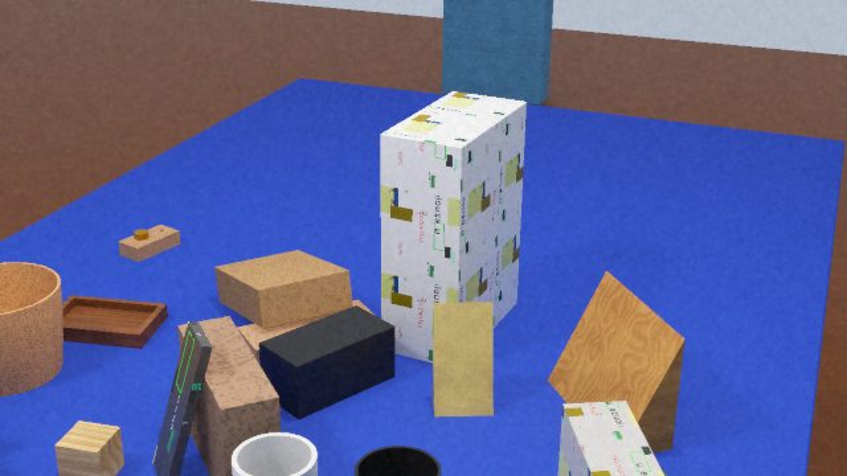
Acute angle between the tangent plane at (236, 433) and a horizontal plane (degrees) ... 90
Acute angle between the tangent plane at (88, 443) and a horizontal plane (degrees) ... 1
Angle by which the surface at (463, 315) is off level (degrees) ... 70
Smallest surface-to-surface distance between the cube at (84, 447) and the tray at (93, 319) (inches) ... 7
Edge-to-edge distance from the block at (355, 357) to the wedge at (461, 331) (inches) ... 2
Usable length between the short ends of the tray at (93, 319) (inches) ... 4
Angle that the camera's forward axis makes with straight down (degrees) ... 66
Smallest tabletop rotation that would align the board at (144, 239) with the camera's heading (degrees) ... 36
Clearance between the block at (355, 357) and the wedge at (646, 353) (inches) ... 6
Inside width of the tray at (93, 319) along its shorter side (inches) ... 2
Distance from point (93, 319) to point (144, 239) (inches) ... 7
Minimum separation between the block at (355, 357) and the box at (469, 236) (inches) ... 1
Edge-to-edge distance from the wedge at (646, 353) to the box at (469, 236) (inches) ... 3
